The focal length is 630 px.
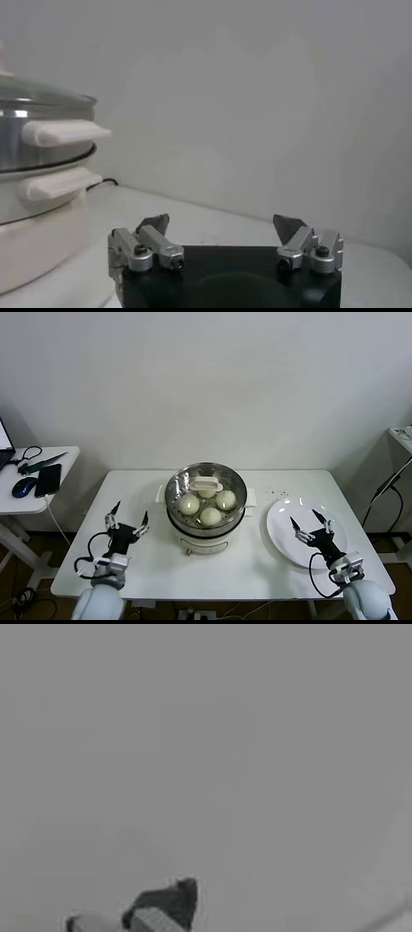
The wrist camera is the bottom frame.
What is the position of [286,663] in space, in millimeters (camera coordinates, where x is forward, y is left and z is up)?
(593, -78, 110)

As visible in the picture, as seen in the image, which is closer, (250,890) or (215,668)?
(215,668)

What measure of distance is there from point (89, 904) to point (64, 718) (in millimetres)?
193

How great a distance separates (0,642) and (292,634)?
0.911 feet

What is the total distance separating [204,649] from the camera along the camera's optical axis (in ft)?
1.97

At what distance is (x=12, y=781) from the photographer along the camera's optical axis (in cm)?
65.5

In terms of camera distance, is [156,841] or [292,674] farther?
[156,841]

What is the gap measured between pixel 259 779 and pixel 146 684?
0.14 meters

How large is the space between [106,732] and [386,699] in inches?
10.78

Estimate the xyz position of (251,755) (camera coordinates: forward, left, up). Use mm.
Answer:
(618, -47, 23)

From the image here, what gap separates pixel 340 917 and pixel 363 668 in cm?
25.7

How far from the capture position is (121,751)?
2.079 feet

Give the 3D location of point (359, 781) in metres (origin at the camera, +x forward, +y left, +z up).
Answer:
(0.611, -0.152, -0.004)

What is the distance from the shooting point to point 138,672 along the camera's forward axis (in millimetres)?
613

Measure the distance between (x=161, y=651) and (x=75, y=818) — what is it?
0.19 m

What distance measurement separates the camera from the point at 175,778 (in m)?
0.63

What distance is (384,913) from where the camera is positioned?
0.64 m

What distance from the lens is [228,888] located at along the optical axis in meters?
0.65

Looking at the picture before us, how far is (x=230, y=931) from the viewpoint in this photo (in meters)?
0.67

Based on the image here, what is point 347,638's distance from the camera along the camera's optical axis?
1.903ft
